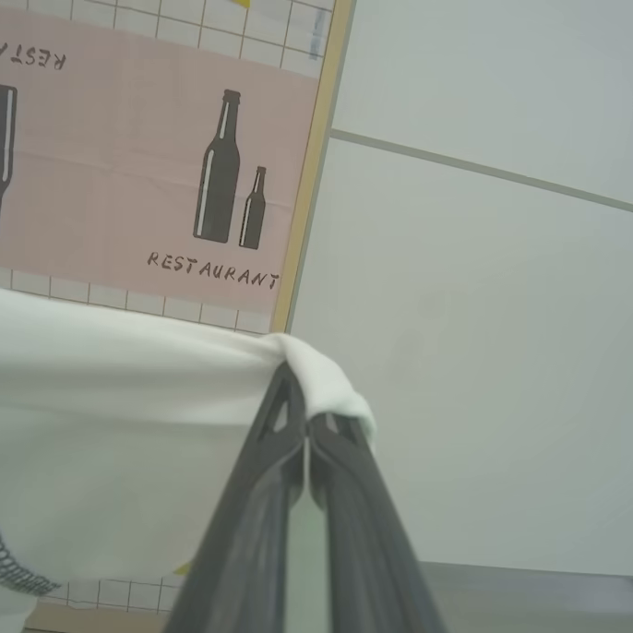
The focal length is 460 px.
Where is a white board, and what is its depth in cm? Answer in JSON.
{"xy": [571, 342], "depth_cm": 84.9}
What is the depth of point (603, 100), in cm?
73.2
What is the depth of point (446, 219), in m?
0.762
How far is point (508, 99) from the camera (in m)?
0.718
